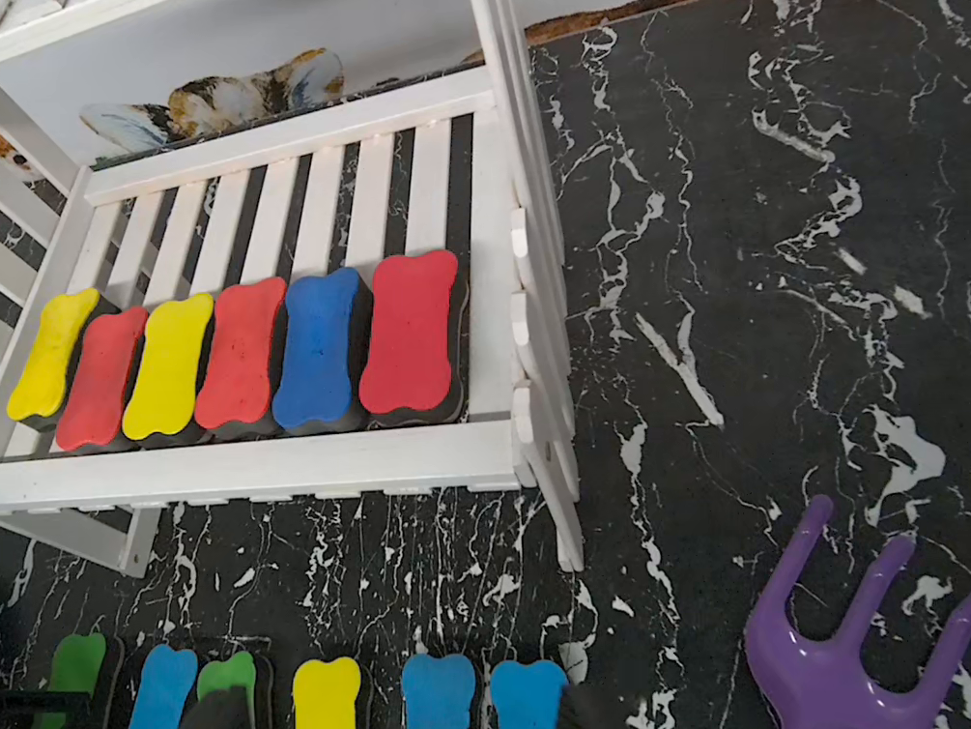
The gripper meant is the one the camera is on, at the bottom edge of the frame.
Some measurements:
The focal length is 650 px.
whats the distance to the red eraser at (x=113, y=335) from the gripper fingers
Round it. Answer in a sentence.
The Euclidean distance from the gripper fingertips to the red eraser at (x=113, y=335) is 28 cm.
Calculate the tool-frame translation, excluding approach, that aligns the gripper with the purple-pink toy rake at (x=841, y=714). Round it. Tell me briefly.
You'd move 18 cm to the right and 16 cm down.
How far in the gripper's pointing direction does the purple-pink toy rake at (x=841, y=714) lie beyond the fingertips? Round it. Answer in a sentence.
The gripper's remaining advance to be level with the purple-pink toy rake at (x=841, y=714) is 12 cm.
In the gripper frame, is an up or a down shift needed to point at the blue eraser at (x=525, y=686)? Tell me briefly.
Move the gripper down.
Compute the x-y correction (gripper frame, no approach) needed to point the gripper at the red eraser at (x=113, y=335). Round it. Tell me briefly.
Move 15 cm to the left and 5 cm down.
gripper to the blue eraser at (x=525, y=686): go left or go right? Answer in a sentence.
In the photo, the blue eraser at (x=525, y=686) is found to the right of the gripper.
